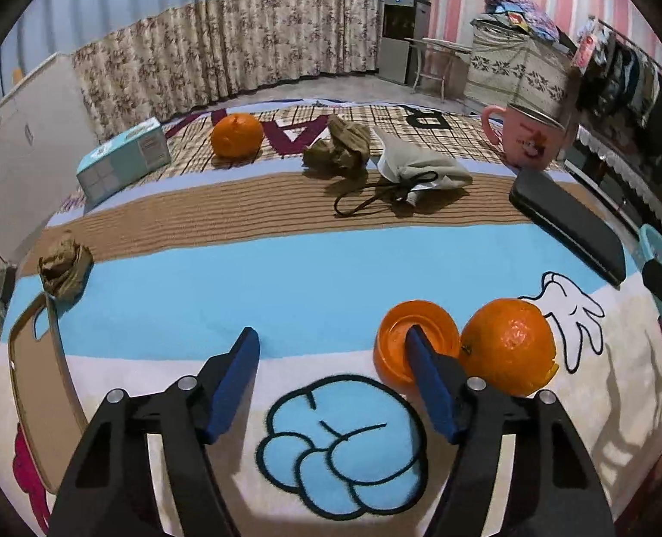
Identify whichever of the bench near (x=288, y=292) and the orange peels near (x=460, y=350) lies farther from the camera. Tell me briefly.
Looks like the bench.
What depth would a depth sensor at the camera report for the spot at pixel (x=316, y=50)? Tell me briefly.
1905mm or so.
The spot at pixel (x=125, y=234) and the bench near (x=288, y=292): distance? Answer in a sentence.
They're about 153mm apart.
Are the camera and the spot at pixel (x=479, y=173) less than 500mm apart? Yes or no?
yes
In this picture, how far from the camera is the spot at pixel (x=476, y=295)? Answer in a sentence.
It's 140mm away.
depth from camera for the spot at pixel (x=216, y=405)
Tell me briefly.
Looks like 68mm.
